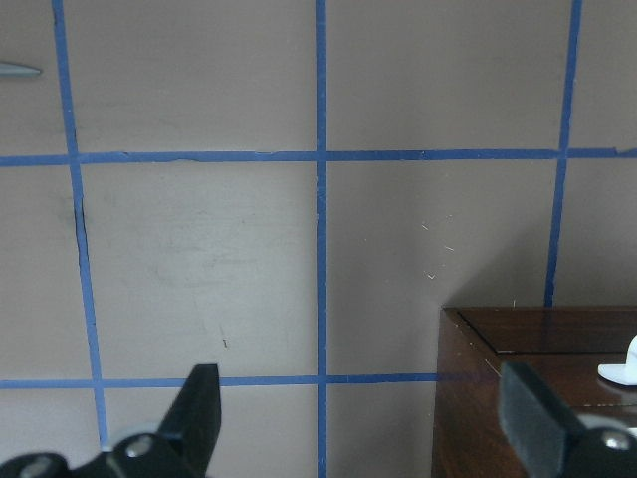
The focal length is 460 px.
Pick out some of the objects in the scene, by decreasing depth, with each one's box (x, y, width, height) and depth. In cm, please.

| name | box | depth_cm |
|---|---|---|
| gray pointed metal object | [0, 62, 42, 15] | 43.1 |
| dark brown wooden box | [432, 308, 205, 170] | 39.1 |

